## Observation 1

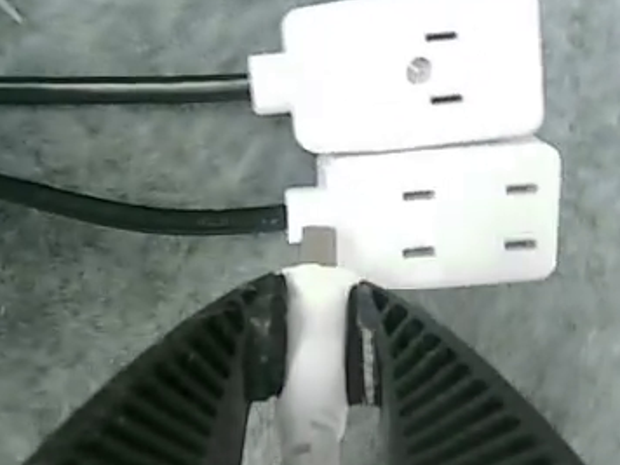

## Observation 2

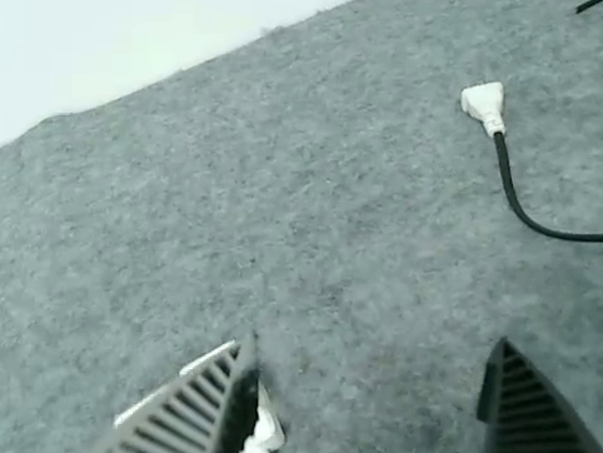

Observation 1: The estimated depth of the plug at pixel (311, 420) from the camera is 12.8 cm.
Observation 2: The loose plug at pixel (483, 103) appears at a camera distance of 30.4 cm.
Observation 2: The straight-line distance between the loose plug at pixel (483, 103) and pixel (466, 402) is 16.5 cm.
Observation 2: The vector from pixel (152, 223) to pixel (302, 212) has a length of 10.3 cm.
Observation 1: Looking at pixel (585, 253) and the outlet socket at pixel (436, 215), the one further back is pixel (585, 253).
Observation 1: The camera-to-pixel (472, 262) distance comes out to 16.2 cm.
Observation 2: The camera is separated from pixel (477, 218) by 26.8 cm.
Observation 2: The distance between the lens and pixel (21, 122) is 44.5 cm.
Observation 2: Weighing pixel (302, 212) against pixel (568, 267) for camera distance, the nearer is pixel (568, 267).
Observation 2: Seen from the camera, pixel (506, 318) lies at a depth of 23.1 cm.
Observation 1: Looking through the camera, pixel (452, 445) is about 9.6 cm away.
